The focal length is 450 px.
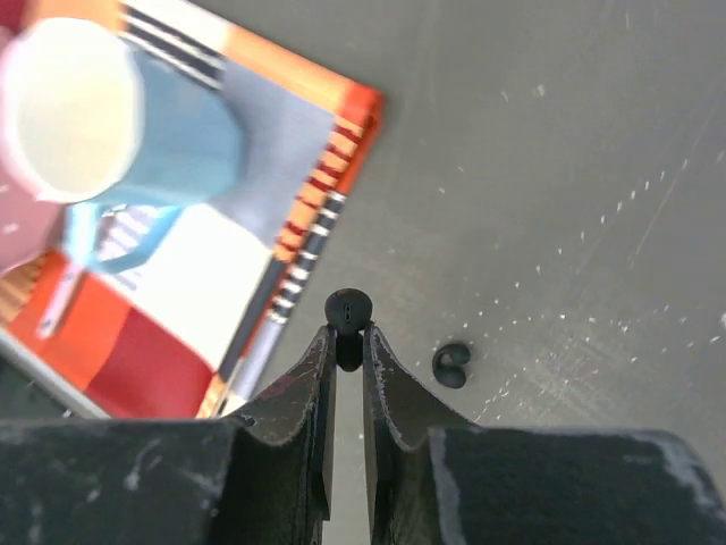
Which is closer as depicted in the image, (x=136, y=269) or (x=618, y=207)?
(x=618, y=207)

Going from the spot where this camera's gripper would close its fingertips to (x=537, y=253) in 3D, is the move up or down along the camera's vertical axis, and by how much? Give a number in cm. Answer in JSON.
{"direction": "up", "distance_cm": 3.3}

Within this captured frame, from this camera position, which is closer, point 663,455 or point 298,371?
point 663,455

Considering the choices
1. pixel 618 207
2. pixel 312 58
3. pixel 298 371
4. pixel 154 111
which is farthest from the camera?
pixel 312 58

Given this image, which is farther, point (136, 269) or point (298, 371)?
point (136, 269)

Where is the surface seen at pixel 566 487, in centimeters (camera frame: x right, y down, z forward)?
(1.5, 1.5, 3.1)

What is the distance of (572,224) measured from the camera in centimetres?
25.1

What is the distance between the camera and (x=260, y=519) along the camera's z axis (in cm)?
5.2

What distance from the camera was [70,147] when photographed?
0.747 ft

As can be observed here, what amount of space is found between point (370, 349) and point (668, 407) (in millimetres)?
216

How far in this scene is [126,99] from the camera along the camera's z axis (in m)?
0.194

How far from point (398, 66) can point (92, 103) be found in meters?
0.170

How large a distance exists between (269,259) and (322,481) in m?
0.205

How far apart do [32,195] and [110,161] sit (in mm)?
193

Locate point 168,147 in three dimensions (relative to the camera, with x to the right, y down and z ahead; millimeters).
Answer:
(-94, -63, 215)

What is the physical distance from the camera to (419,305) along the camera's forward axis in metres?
0.278

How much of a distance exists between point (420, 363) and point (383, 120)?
0.504 feet

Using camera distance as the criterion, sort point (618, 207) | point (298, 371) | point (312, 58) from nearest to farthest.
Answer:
point (298, 371) → point (618, 207) → point (312, 58)

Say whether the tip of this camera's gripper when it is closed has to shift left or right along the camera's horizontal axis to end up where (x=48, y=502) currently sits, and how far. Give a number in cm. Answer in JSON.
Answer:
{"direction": "left", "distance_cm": 1.8}

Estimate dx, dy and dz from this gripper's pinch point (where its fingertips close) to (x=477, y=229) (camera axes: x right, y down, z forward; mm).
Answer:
(72, -48, 117)

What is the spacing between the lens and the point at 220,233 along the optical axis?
1.017 feet

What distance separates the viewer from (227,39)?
28.0 cm

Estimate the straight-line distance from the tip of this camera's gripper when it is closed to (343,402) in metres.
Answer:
0.162

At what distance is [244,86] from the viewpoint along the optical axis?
286 millimetres

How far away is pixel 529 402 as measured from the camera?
0.264 metres

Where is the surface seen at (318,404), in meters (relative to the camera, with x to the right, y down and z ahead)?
(-0.009, 0.026, 0.089)

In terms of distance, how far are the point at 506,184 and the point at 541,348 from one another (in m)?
0.098
